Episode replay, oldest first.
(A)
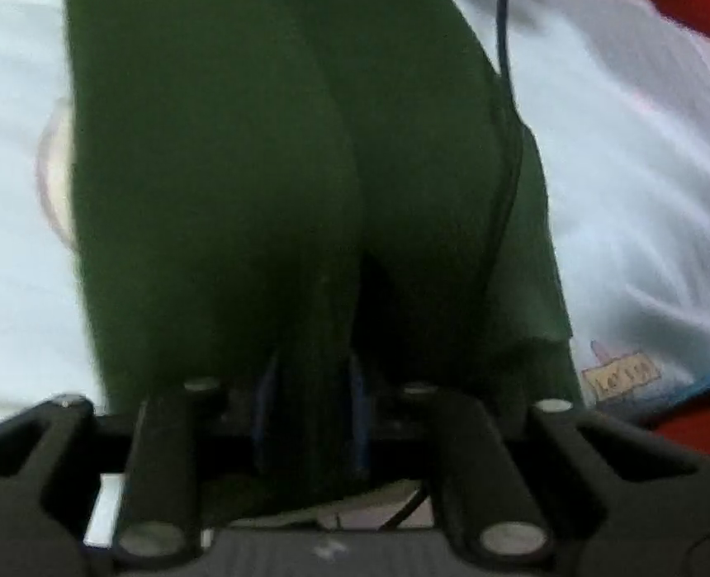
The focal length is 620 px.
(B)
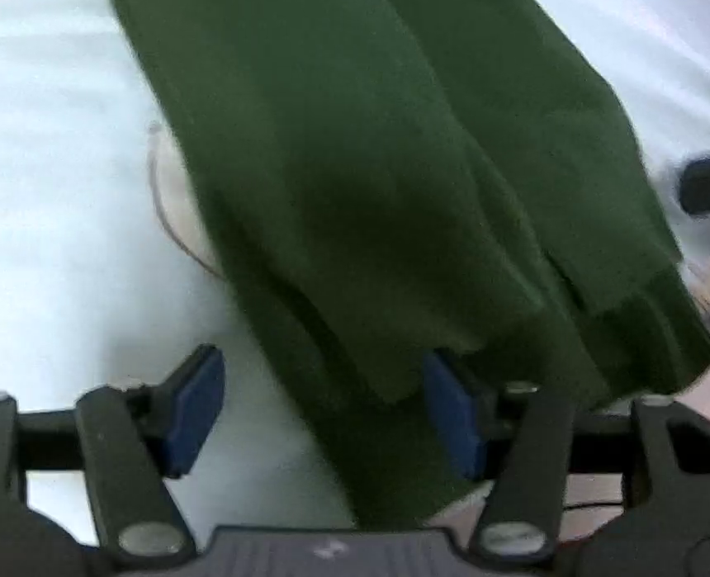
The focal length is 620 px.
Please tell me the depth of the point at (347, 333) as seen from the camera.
Approx. 18.4 cm
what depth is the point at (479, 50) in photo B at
Approx. 24.1 cm
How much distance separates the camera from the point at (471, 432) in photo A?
Approx. 8.8 cm
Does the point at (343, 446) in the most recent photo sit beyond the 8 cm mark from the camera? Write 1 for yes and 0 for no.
1
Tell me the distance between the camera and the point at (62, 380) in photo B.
Approx. 17.4 cm
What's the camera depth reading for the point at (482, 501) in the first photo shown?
Approx. 6.9 cm
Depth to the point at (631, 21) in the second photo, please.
Approx. 32.1 cm
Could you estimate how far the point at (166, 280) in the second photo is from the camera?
Approx. 19.5 cm
